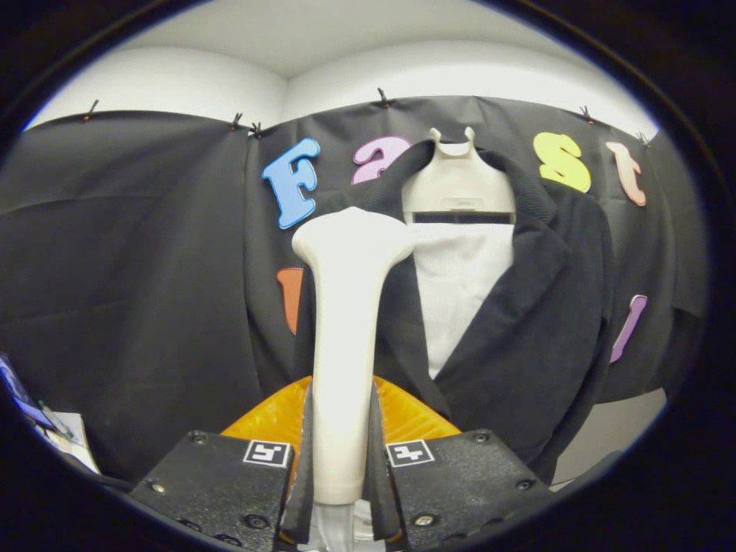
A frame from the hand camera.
**Quick one: the point at (497,294) nearer the lens than the point at (454,153)? Answer yes or no.**
yes

**Figure out the depth difference between the point at (396,172) and the closer point at (356,390)
(Unit: mm) Roughly is fine. Spell it out.**
one hundred sixty-eight millimetres

**For this photo, is the point at (410,131) or the point at (276,253) closer to the camera?**
the point at (410,131)

**Estimate the camera's range to the point at (339,307). (Unit: mm) Roughly is fine. Spell it out.**
one hundred twenty-seven millimetres

